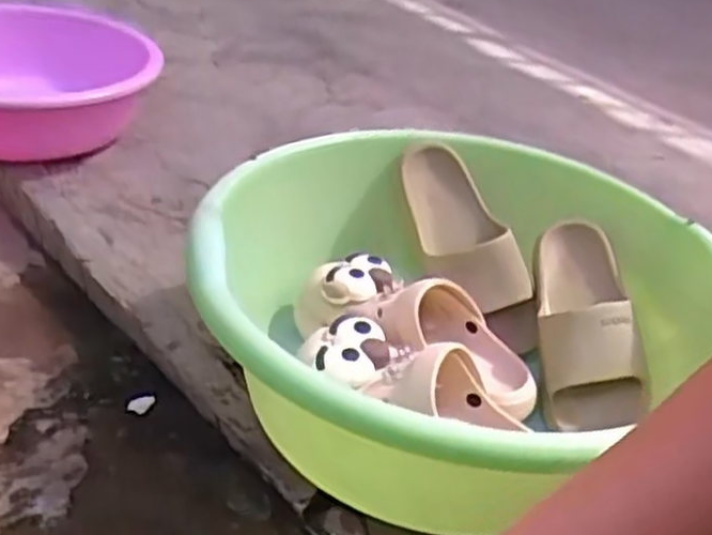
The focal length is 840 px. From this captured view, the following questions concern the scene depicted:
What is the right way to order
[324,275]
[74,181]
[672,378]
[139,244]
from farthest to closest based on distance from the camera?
[74,181]
[139,244]
[324,275]
[672,378]

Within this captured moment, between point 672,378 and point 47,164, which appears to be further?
point 47,164

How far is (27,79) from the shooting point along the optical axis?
72.06 inches

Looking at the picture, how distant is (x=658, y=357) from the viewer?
74.2 cm

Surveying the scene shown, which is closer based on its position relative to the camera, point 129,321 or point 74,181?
point 129,321

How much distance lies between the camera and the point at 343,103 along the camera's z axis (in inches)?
60.33

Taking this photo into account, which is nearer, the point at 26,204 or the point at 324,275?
the point at 324,275

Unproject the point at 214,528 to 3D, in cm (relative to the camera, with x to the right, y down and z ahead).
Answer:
(-11.7, 21.6, 70.0)

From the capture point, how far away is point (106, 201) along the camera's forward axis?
1.181 metres

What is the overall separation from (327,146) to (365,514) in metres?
0.383

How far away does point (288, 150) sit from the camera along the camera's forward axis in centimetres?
81.8

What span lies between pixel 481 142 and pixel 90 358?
21.01 inches

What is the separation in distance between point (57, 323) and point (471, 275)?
0.499 m

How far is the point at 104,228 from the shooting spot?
1.110m

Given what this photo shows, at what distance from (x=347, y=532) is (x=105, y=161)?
2.546 ft

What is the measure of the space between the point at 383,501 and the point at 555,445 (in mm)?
184

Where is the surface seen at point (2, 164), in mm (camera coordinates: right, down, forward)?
(-531, -155, 1307)

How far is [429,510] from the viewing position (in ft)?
2.090

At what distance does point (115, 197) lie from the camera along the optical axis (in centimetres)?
118.4

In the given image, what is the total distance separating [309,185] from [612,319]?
1.047 ft

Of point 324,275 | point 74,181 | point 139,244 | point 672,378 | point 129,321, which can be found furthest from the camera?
point 74,181

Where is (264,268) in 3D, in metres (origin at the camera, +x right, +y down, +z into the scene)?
(-0.090, 0.001, 0.843)

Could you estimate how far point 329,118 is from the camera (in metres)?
1.511
